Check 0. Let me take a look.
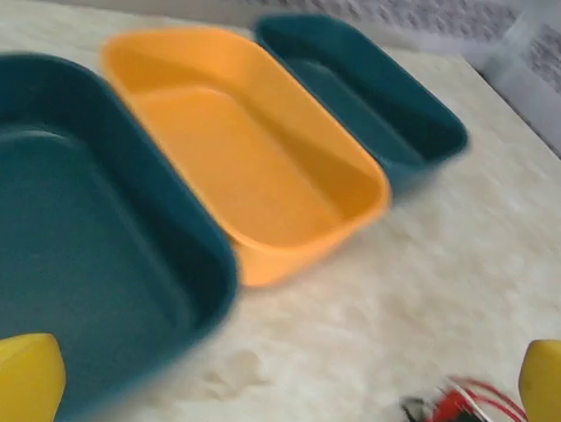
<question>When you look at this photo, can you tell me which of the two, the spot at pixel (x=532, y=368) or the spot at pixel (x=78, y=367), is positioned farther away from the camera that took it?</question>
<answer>spot at pixel (x=78, y=367)</answer>
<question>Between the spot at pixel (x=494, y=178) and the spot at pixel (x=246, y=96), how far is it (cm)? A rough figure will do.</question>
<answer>33</answer>
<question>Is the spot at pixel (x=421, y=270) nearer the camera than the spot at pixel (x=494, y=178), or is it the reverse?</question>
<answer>spot at pixel (x=421, y=270)</answer>
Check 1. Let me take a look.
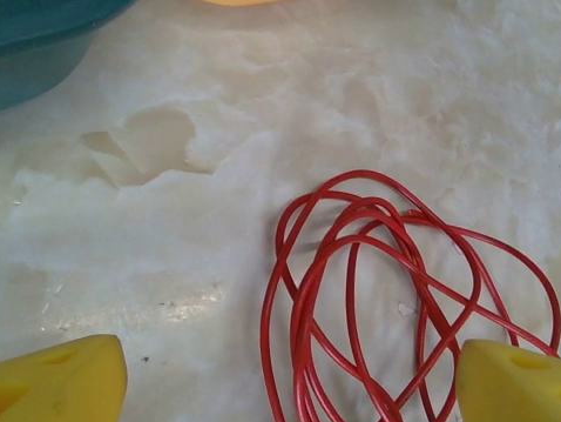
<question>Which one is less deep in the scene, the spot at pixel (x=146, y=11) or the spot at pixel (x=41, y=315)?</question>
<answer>spot at pixel (x=41, y=315)</answer>
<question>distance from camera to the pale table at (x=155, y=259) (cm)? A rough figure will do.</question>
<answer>15</answer>
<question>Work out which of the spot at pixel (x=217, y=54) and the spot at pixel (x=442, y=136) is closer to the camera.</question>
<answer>spot at pixel (x=217, y=54)</answer>
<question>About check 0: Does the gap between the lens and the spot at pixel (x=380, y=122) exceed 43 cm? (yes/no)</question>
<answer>Yes</answer>
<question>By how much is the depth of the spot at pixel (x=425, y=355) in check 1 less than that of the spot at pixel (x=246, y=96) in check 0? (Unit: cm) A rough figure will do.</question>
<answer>26</answer>
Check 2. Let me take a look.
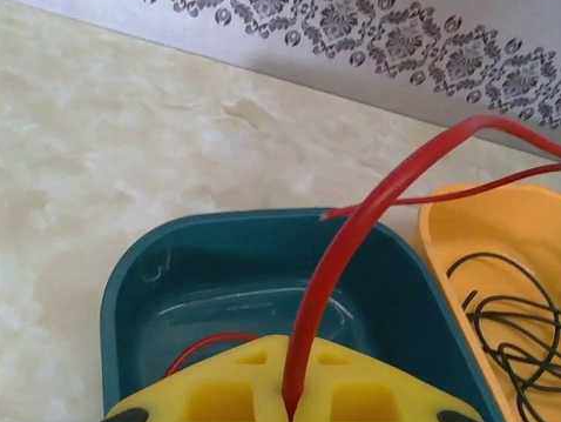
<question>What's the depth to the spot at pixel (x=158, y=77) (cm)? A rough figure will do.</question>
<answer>37</answer>
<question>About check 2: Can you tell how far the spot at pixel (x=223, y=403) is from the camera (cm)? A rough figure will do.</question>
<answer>7</answer>
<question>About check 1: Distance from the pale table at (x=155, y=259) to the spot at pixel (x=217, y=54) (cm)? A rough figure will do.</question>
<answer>9</answer>
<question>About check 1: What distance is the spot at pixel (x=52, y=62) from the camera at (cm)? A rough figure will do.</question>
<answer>11</answer>
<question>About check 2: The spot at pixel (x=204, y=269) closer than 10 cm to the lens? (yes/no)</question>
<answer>No</answer>
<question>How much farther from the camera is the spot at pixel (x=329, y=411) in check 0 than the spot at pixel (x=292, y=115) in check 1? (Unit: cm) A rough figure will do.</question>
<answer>11</answer>
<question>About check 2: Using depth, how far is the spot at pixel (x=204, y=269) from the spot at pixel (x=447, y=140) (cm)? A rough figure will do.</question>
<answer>20</answer>
